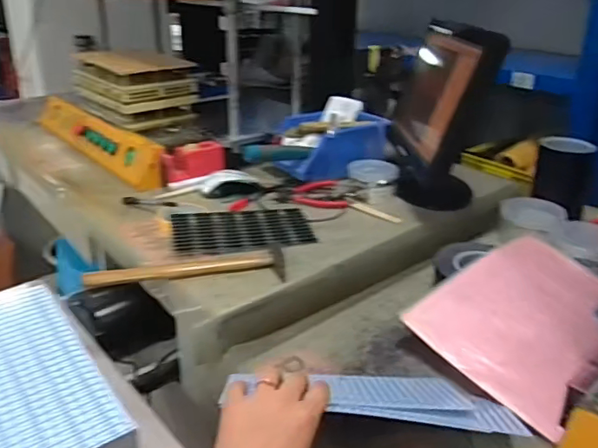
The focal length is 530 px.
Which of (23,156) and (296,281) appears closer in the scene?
(296,281)

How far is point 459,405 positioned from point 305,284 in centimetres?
29.8

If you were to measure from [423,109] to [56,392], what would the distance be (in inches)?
37.56

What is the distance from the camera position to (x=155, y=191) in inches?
41.95

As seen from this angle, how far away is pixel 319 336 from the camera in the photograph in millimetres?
682

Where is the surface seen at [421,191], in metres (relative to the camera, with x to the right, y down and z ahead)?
(0.225, -0.063, 0.986)

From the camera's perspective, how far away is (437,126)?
0.950 m

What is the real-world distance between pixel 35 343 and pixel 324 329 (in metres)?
0.342

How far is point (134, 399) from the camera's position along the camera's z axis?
2.379 feet

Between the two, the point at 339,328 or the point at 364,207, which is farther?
the point at 364,207

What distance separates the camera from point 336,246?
871 millimetres

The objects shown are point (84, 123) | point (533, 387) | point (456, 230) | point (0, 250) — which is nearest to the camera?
point (533, 387)

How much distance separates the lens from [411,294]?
2.517 ft

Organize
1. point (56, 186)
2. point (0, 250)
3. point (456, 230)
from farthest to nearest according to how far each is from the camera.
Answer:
point (0, 250), point (56, 186), point (456, 230)

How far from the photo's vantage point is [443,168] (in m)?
0.934

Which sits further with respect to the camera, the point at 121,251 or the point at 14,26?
the point at 14,26

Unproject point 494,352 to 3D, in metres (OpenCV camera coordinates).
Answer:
(0.221, 0.143, 0.627)

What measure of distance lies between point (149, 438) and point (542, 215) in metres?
0.673

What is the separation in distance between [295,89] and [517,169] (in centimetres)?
99.3

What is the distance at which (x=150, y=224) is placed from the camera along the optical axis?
91.8 centimetres

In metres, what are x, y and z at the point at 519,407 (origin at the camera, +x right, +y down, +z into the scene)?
(0.222, 0.183, 0.564)

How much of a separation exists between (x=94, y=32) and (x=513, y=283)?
168.1cm

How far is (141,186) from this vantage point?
1082 millimetres
